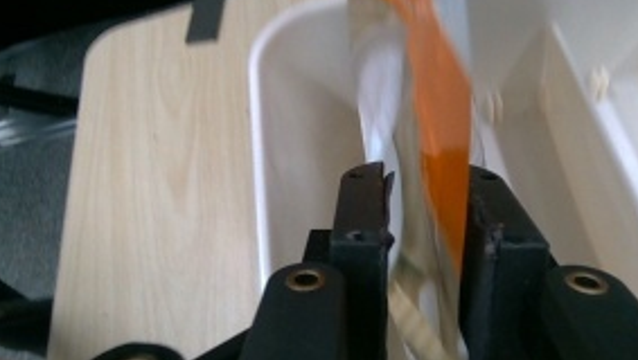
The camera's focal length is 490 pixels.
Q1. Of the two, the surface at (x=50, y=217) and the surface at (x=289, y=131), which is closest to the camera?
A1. the surface at (x=289, y=131)

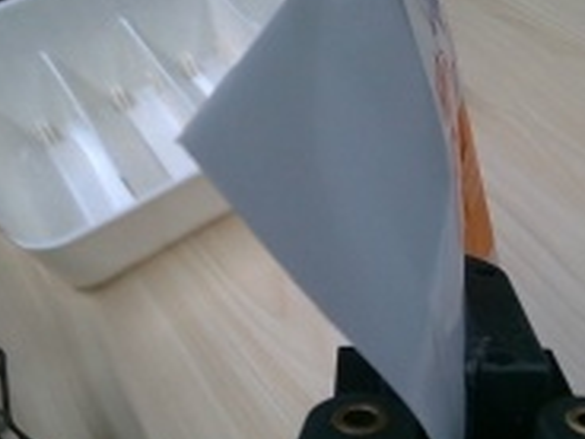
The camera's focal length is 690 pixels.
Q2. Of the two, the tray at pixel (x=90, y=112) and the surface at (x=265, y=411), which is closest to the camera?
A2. the surface at (x=265, y=411)

